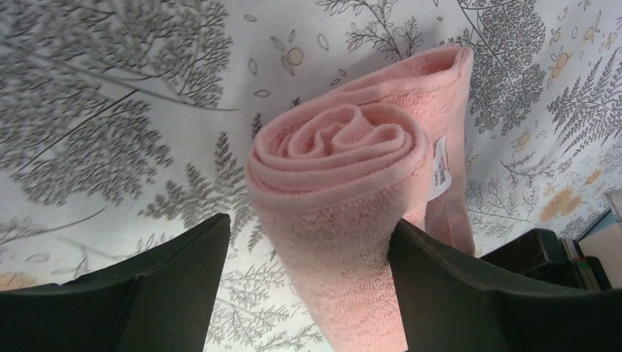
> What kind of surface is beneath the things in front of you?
A leaf-patterned fabric surface
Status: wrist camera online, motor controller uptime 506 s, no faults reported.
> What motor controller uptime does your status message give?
506 s
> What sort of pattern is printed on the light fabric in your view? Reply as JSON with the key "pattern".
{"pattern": "leafy sprigs"}
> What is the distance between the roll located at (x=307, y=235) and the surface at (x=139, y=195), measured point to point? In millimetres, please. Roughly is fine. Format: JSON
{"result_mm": 78}
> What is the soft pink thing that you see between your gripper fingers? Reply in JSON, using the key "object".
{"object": "towel"}
